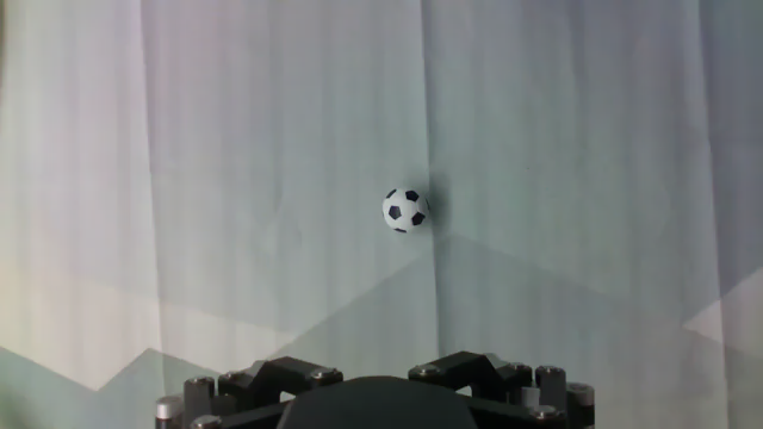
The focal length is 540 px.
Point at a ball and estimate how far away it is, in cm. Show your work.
Pixel: (407, 204)
Opposite edges: (383, 210), (428, 210)
Span in the image = 428 − 383 = 45 px
Physical span ≈ 3.4 cm
Distance = focal length × physical span ÷ span in the image = 540 × 3.4 ÷ 45 = 40.8 cm
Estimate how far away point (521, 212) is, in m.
0.423
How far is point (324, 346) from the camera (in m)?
0.419
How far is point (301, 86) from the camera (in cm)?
41.9
